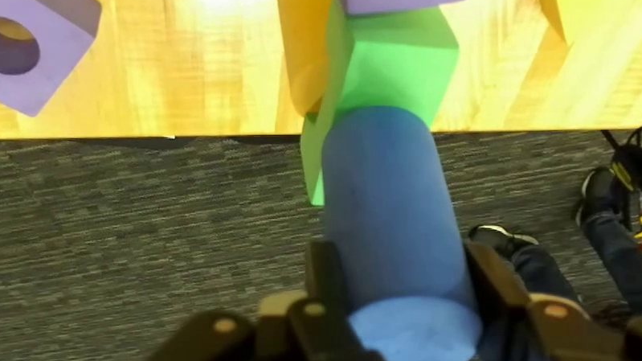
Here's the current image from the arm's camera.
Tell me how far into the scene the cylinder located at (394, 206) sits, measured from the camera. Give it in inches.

Its depth is about 6.4 inches.

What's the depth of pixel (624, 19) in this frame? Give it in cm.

It's roughly 43.4 centimetres from the lens.

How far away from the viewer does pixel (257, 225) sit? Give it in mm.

Around 2276 millimetres.

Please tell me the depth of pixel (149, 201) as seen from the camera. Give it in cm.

Roughly 210.4 centimetres.

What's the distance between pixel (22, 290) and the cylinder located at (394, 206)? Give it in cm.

~260.7 centimetres

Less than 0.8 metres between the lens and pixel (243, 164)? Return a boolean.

false

